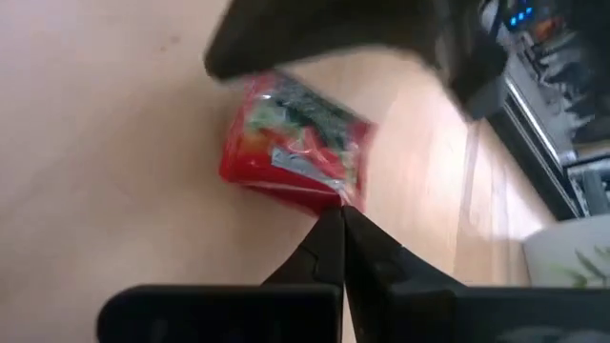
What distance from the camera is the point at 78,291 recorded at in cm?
7.2

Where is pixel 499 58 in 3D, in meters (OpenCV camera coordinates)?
(0.073, -0.042, 0.116)

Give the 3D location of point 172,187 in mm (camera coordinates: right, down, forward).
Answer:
(-39, 5, 92)

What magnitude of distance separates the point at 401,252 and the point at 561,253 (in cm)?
25.5

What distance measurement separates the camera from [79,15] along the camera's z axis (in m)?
0.088

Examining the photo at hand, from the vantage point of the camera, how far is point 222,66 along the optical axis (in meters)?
0.110

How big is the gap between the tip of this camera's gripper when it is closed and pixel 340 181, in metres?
0.018

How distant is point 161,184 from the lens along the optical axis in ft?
0.295

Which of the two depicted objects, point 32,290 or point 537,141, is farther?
point 537,141

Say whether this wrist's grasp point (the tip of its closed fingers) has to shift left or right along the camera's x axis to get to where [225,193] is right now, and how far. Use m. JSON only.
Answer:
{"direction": "left", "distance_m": 0.037}

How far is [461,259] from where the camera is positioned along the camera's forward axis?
0.628 feet

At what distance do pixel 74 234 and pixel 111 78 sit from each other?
4.5cm

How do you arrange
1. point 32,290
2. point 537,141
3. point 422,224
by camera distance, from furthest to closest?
point 537,141 > point 422,224 > point 32,290

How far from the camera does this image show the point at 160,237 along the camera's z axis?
0.086 m

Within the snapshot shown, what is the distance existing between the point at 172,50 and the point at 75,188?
5.4cm

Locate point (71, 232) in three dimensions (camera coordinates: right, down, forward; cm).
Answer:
(-5.6, 1.5, 7.4)

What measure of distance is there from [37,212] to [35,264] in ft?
0.038

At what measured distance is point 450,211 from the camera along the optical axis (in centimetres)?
19.9

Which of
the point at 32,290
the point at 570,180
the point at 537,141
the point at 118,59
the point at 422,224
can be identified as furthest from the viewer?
the point at 570,180

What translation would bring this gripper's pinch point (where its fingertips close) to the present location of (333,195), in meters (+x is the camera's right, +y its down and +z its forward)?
(0.000, -0.009, 0.005)

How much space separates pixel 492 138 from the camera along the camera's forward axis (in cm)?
29.4

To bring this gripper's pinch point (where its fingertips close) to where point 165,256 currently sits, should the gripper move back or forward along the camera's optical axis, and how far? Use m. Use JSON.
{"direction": "back", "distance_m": 0.024}

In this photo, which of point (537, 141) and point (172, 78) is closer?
point (172, 78)

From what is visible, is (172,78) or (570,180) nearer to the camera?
(172,78)

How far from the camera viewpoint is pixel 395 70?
0.669 ft

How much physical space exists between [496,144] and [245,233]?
284 mm

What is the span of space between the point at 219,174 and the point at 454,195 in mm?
167
